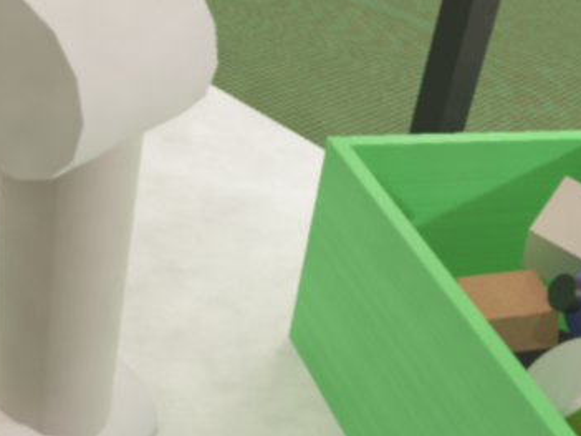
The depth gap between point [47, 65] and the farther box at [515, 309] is 33 centimetres.
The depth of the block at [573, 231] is 82 centimetres.
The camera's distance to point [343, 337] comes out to 88 centimetres.
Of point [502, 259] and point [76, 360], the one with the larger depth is point [502, 259].
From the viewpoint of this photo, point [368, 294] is 83 centimetres away.
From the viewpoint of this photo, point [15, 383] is 59 centimetres away.
